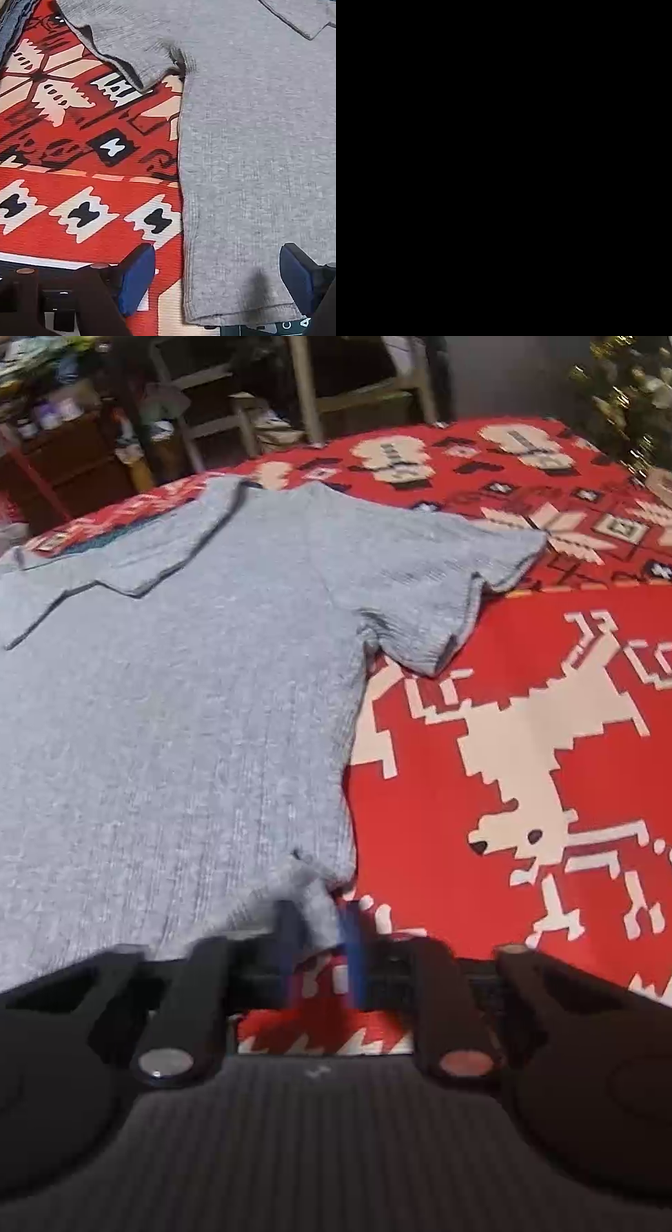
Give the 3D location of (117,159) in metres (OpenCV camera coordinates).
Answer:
(-0.032, -0.005, 0.211)

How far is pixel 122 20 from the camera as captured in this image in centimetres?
26.7

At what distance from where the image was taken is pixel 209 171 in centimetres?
21.3

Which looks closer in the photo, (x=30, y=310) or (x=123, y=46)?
(x=30, y=310)

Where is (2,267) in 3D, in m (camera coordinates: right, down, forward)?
(-0.093, 0.053, 0.164)

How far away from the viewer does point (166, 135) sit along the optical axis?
0.738 ft

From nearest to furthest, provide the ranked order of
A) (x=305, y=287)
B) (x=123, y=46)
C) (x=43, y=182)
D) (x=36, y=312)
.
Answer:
1. (x=36, y=312)
2. (x=305, y=287)
3. (x=43, y=182)
4. (x=123, y=46)

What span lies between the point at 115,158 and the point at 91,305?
0.138 m

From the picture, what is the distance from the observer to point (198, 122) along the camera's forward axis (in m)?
0.231

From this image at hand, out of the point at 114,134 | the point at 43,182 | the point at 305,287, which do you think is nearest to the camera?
the point at 305,287

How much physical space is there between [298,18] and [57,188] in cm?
30.2

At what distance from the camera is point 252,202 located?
20.8 centimetres

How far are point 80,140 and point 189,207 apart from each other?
8.2cm

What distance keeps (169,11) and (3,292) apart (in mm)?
277

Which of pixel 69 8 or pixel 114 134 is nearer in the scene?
pixel 114 134

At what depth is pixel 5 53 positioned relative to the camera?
0.738ft

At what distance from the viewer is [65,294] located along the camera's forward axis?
8.7 centimetres

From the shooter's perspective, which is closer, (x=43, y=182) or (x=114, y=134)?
(x=43, y=182)

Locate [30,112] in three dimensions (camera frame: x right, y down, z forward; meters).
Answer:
(-0.095, -0.037, 0.215)

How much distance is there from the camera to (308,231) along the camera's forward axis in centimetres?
20.5

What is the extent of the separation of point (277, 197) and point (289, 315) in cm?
7.8

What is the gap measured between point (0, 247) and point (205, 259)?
11.7 cm

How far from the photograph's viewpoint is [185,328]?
0.545 ft
